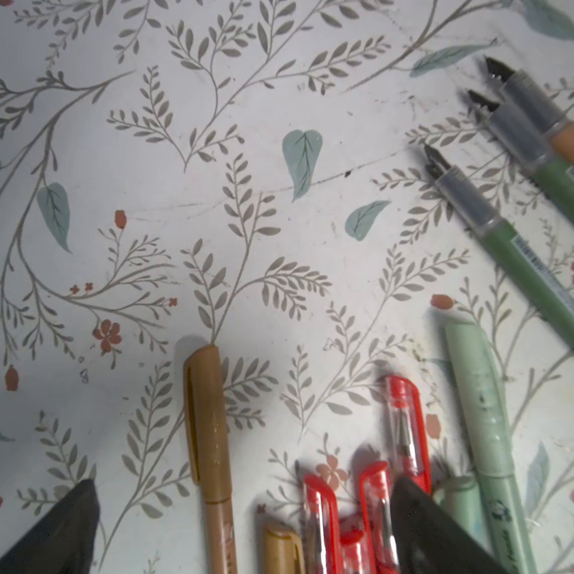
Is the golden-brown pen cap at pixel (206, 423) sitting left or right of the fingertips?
My answer: left.
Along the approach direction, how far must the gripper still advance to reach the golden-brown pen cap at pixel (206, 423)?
0.039 m forward.
